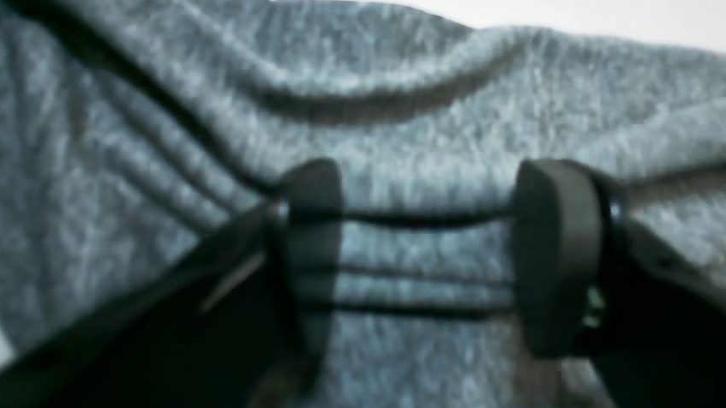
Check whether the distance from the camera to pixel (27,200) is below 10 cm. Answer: No.
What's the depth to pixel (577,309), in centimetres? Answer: Around 8.2 cm.
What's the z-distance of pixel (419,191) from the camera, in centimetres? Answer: Around 11.4 cm.
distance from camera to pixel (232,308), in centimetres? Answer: Around 7.7 cm.
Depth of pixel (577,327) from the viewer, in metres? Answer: Around 0.084 m.
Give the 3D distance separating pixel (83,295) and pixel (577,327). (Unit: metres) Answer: Around 0.106 m.
